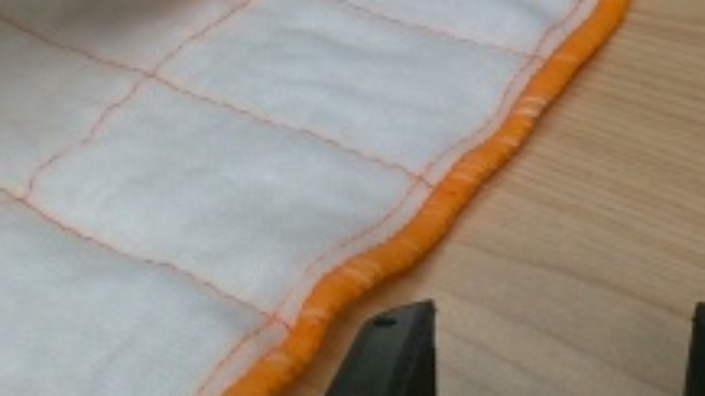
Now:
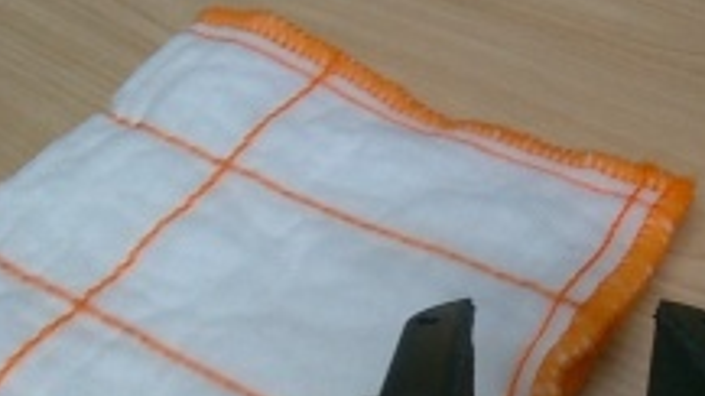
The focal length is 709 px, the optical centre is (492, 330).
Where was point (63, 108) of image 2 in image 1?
out of view
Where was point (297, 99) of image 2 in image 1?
out of view
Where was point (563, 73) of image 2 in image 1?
out of view
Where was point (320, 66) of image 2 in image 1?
out of view
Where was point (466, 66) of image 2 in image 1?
out of view
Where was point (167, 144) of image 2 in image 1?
out of view
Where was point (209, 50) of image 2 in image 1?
out of view
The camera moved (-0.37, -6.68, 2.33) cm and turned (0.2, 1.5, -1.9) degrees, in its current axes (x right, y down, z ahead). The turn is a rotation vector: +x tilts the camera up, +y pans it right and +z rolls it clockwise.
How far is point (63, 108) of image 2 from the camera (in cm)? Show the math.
Same point in image 1: out of view, so can't triangulate
Estimated depth ≈ 19.5 cm
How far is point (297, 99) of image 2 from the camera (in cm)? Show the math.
Same point in image 1: out of view, so can't triangulate
Estimated depth ≈ 17.6 cm
